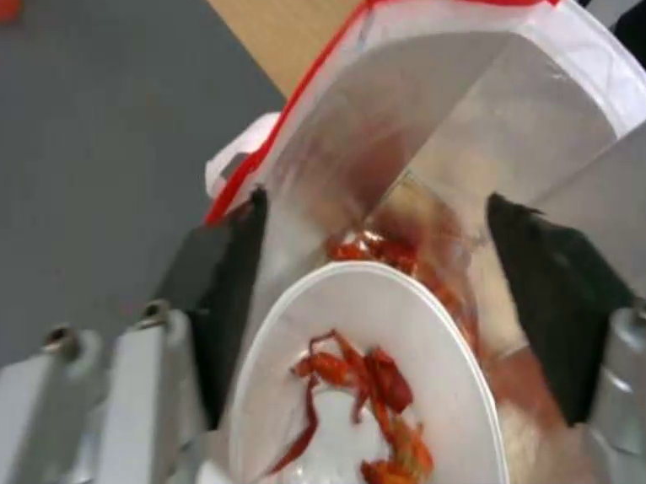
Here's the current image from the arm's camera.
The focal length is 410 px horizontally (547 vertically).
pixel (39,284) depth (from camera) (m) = 0.352
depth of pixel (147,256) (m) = 0.394
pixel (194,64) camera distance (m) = 0.487
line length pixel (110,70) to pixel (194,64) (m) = 0.089
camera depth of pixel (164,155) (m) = 0.434
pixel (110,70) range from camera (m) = 0.440
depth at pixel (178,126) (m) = 0.451
